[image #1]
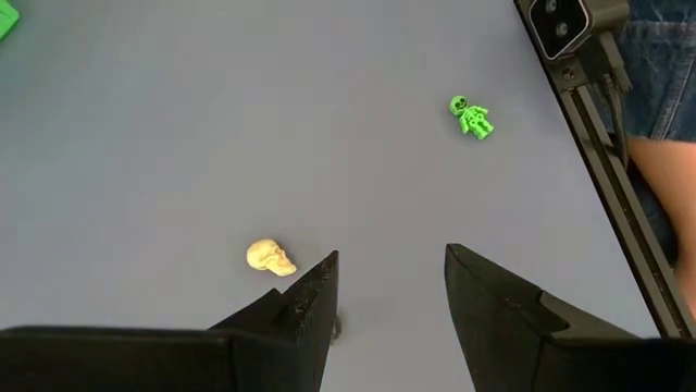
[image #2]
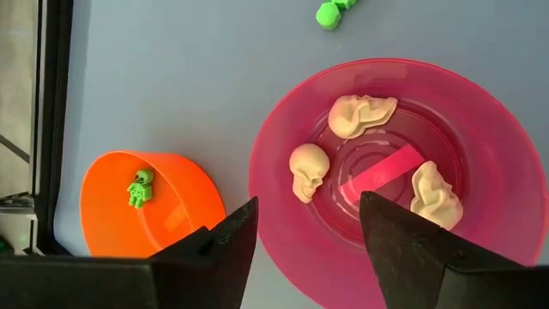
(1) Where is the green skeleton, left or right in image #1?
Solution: Right.
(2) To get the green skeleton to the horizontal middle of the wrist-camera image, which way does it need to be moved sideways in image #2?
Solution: Right.
